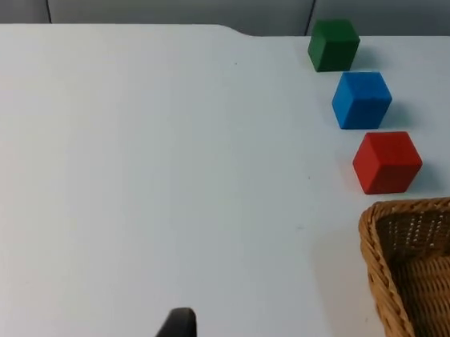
<question>How wide is the blue cube where the fingers would close on it? No need to be exact.</question>
<answer>About 3 in.</answer>
